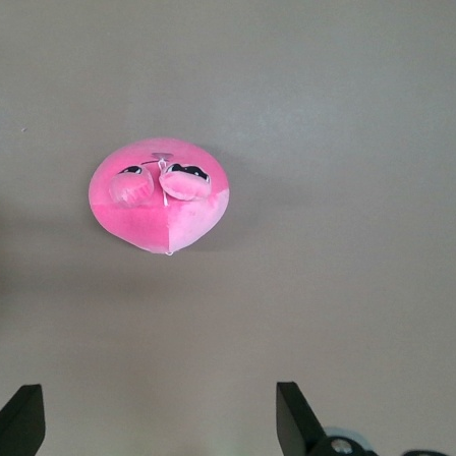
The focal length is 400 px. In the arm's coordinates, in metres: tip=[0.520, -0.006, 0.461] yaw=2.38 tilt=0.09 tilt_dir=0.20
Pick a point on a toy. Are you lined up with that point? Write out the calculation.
Toy: at (158, 190)
Going straight down, the gripper lands at: (189, 241)
Offset right in the picture ~ -0.033 m
Offset up in the picture ~ 0.065 m
Picture right, in the arm's axes = (cos(yaw), sin(yaw)) = (cos(2.38), sin(2.38)) = (-0.724, 0.690)
Picture up, in the arm's axes = (-sin(yaw), cos(yaw)) = (-0.690, -0.724)
Move = offset right * picture right + offset up * picture up = -0.033 * (-0.724, 0.690) + 0.065 * (-0.690, -0.724) = (-0.021, -0.070) m
Target = tip + move = (0.520, -0.006) + (-0.021, -0.070) = (0.499, -0.076) m
Distance to move = sqrt((-0.021)**2 + (-0.070)**2) = 0.073 m
Lined up (within 0.02 m)? 0.073 >= 0.02, so no
